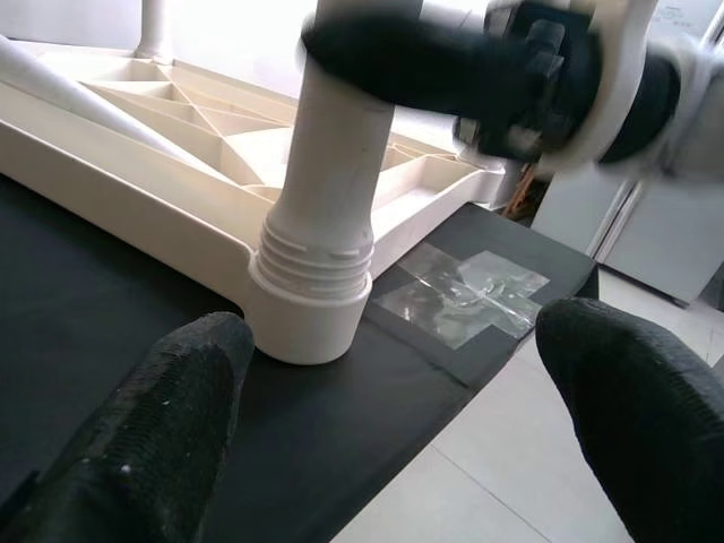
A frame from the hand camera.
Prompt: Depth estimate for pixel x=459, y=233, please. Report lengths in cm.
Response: 38.1 centimetres

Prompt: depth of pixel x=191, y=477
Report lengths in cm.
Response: 6.6 centimetres

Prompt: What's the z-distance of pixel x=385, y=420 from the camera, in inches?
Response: 7.1 inches

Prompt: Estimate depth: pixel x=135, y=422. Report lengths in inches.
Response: 2.4 inches

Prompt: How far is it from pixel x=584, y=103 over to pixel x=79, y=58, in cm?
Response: 50.5 centimetres

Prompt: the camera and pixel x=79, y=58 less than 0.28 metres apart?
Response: No

